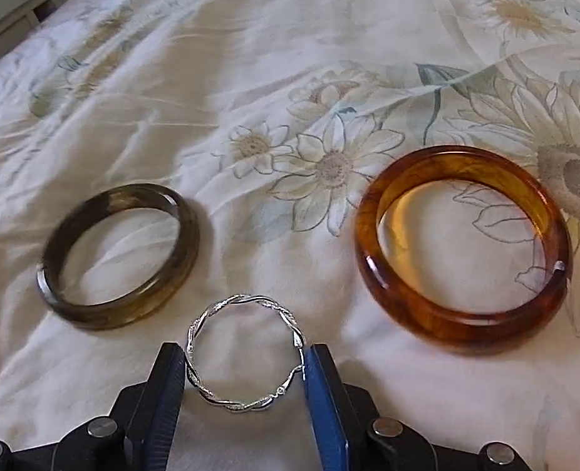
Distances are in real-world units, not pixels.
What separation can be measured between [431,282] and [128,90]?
0.203m

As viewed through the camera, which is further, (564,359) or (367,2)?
(367,2)

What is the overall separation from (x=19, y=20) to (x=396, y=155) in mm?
1955

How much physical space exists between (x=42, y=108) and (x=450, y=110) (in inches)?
13.47

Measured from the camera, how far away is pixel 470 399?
91mm

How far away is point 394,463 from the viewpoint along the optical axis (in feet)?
0.213

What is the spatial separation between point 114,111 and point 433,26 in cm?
22.3

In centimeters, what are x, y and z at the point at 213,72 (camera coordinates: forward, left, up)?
(24.2, 4.9, 11.0)

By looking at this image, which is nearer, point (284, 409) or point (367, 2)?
point (284, 409)

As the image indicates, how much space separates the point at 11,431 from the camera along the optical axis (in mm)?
112

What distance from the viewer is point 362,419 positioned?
3.21 inches

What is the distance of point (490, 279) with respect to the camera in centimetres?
10.9

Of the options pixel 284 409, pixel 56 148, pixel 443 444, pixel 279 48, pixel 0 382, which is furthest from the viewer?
pixel 279 48

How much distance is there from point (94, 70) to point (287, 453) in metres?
0.362

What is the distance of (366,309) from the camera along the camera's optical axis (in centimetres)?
12.1

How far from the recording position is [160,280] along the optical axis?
0.139m

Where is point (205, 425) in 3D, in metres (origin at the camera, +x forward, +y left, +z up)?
(0.108, 0.025, -0.059)

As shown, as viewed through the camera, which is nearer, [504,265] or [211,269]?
[504,265]

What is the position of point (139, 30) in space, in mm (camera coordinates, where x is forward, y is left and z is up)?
(382, 167, 243)

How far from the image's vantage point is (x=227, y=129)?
0.197m

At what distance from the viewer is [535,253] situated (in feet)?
0.366

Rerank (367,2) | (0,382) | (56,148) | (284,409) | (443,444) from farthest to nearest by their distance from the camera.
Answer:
(367,2), (56,148), (0,382), (284,409), (443,444)

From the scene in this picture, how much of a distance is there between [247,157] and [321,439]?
12.9 centimetres
